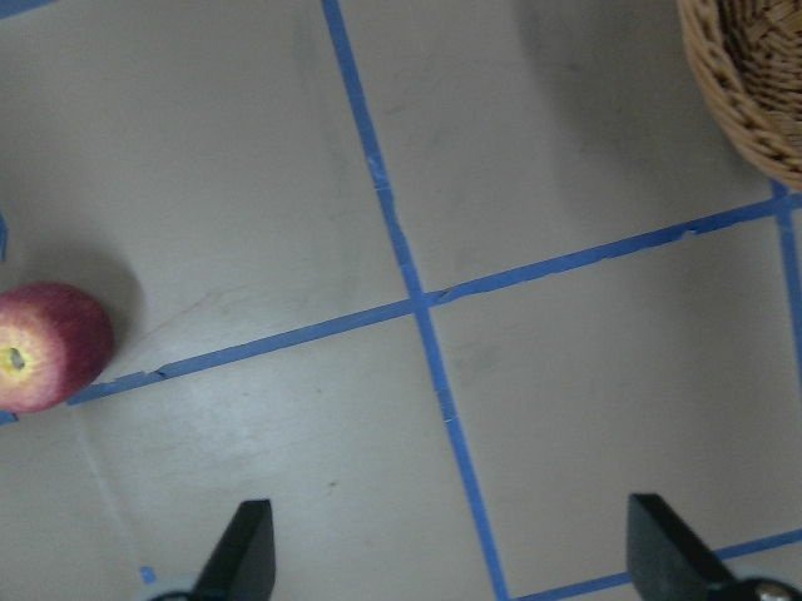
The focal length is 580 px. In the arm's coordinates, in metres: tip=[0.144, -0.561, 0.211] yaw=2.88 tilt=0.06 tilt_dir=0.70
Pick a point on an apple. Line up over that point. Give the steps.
Apple: pixel (57, 337)
Spot straight below the gripper: (433, 333)
Gap right in the image ≈ -0.216 m
Gap up in the image ≈ 0.014 m
Image right, in the arm's axes = (cos(yaw), sin(yaw)) = (cos(2.88), sin(2.88)) = (-0.966, 0.259)
Image up, in the arm's axes = (-sin(yaw), cos(yaw)) = (-0.259, -0.966)
Move = gap right × image right + gap up × image up = -0.216 × (-0.966, 0.259) + 0.014 × (-0.259, -0.966) = (0.205, -0.069) m
New position = tip + move = (0.144, -0.561) + (0.205, -0.069) = (0.349, -0.630) m
Length of the move = √(0.205² + (-0.069)²) = 0.216 m
Lined up before the move (within 0.02 m)? 0.216 ≥ 0.02, so no
